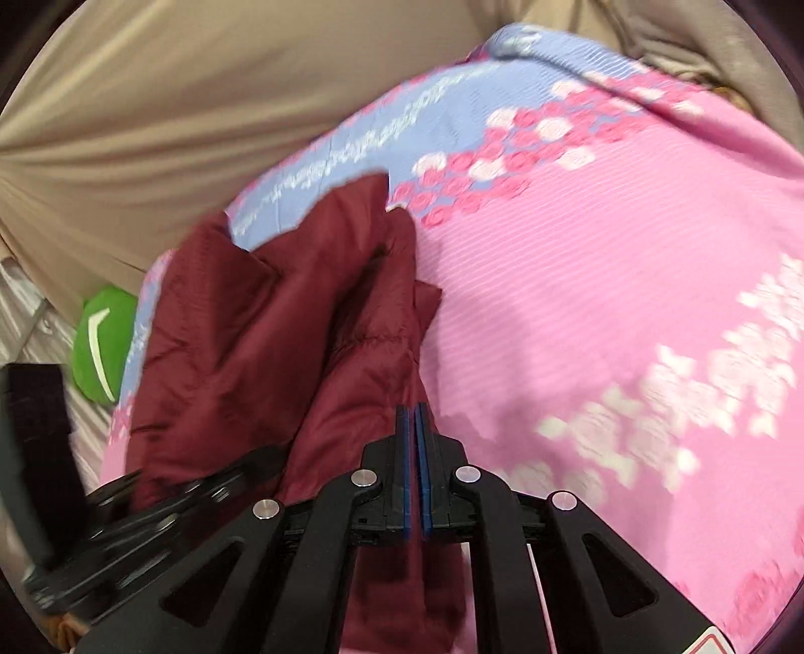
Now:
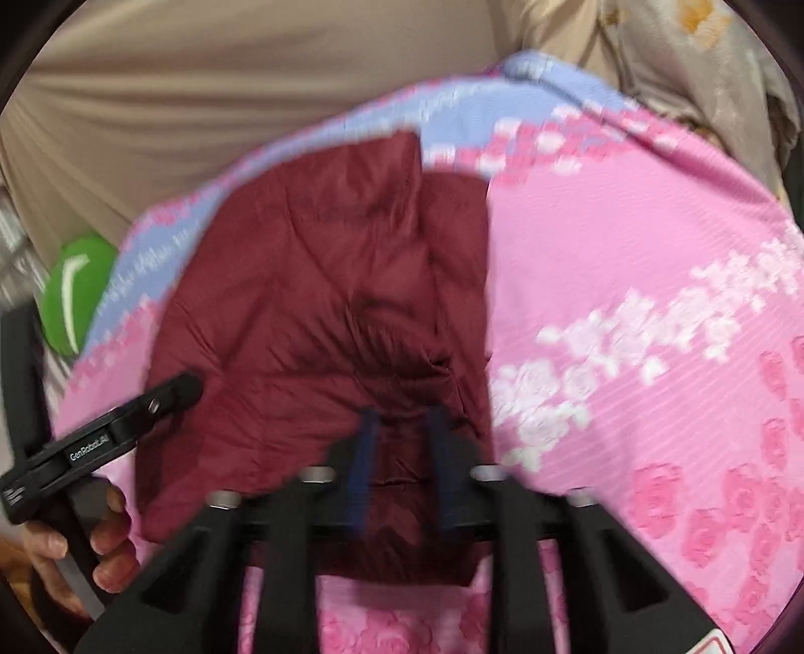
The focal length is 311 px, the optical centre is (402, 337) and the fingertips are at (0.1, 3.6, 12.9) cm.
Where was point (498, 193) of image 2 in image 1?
[498, 209]
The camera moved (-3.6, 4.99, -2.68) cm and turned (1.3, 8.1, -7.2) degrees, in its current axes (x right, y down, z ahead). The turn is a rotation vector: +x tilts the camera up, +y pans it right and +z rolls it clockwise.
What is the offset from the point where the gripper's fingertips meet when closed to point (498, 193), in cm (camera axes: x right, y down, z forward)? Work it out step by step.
Match in image 1: (498, 209)
Lens distortion: too large to triangulate
Estimated depth ≈ 27.8 cm
Right of the camera ≈ 9.6 cm
Down from the camera ≈ -14.4 cm
From the fingertips = (right, down, depth) − fingertips = (9.6, -14.4, 27.8) − (0.1, 3.6, 12.9) = (9.5, -18.0, 14.9) cm
Between the fingers? no
